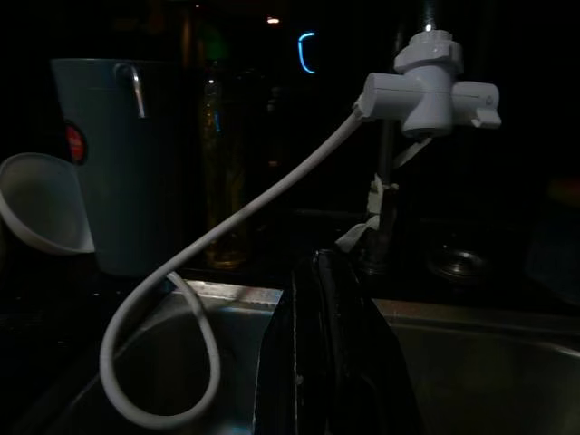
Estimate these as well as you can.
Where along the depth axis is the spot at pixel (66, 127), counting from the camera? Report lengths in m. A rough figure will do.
The depth is 0.37 metres.
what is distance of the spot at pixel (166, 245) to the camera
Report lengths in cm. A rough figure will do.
Looks like 42 centimetres.
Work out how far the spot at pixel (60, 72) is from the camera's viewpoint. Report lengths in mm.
Maybe 348 millimetres.
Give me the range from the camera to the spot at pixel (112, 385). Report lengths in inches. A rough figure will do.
That's 11 inches.
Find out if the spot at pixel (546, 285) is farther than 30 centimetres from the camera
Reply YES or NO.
YES
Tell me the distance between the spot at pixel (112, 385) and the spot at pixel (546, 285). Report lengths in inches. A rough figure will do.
Around 18 inches, point to point.
